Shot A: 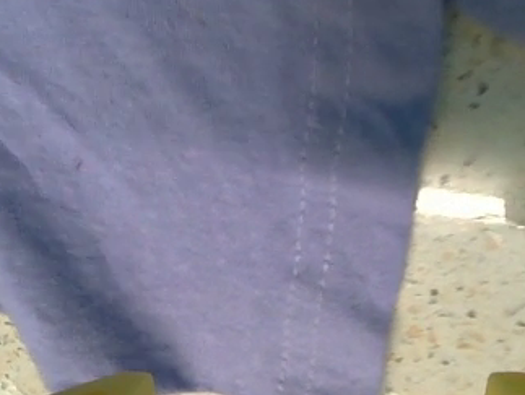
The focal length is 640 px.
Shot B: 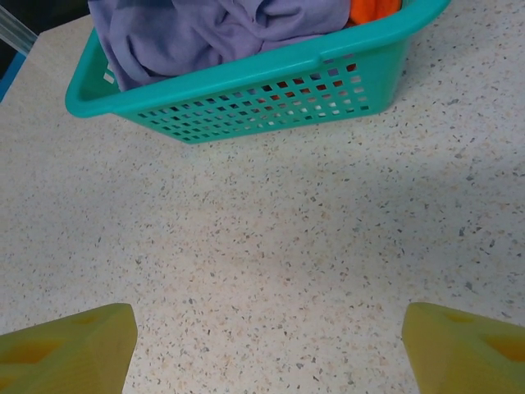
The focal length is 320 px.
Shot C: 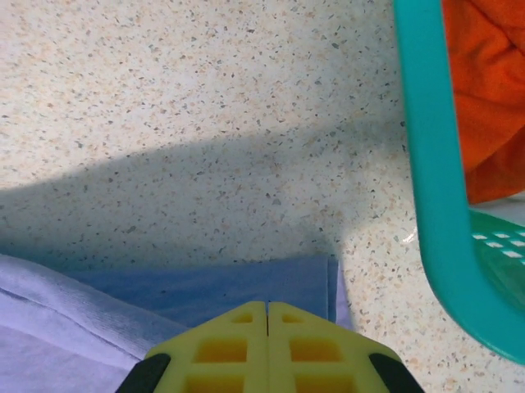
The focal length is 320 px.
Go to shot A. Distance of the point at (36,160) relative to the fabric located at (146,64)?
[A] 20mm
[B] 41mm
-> B
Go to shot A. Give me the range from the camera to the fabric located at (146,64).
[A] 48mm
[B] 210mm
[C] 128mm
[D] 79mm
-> C
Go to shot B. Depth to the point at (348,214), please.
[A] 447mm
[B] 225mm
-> B
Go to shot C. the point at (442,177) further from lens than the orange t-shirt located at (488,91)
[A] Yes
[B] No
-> B
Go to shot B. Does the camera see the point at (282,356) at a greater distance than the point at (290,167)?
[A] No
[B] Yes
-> A
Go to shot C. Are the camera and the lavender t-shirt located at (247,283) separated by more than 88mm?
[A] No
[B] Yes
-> B
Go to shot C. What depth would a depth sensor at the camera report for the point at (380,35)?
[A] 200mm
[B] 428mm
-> A
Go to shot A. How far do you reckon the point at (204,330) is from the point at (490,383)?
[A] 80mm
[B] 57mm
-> A
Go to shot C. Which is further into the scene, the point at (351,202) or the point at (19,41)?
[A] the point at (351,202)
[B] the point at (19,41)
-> B
